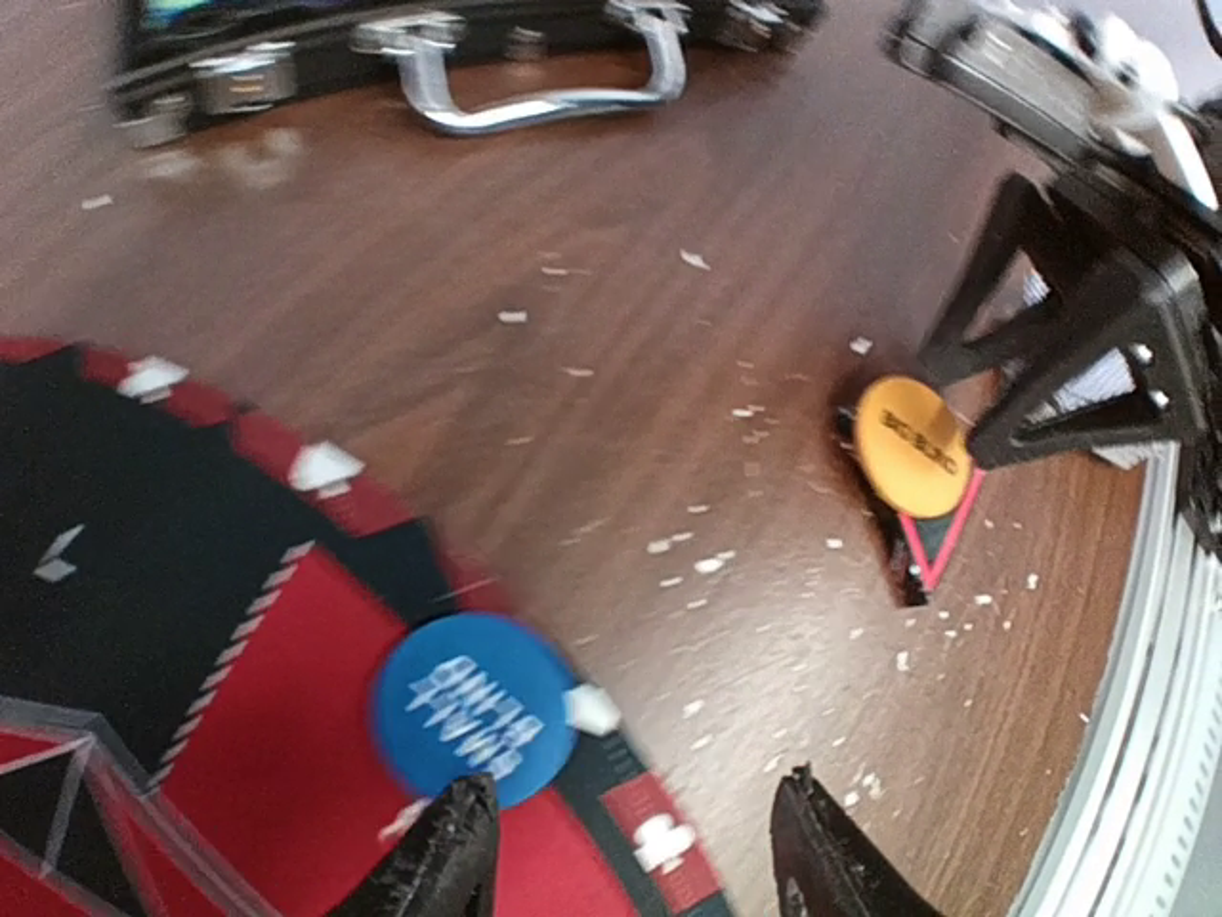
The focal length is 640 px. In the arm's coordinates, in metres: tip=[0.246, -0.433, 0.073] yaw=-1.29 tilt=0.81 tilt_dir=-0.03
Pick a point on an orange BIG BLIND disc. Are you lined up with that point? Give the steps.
Orange BIG BLIND disc: at (909, 440)
Where the gripper would land if lowered straight down: (564, 765)
Gap right in the picture ~ 0.108 m
Gap up in the picture ~ 0.095 m
Picture right, in the arm's axes = (cos(yaw), sin(yaw)) = (cos(-1.29), sin(-1.29)) = (0.277, -0.961)
Picture up, in the arm's axes = (-sin(yaw), cos(yaw)) = (0.961, 0.277)
Move = gap right * picture right + gap up * picture up = 0.108 * (0.277, -0.961) + 0.095 * (0.961, 0.277) = (0.121, -0.077) m
New position = tip + move = (0.246, -0.433) + (0.121, -0.077) = (0.367, -0.510) m
Length of the move = sqrt(0.121**2 + (-0.077)**2) = 0.143 m
Lined up (within 0.02 m)? 0.143 >= 0.02, so no
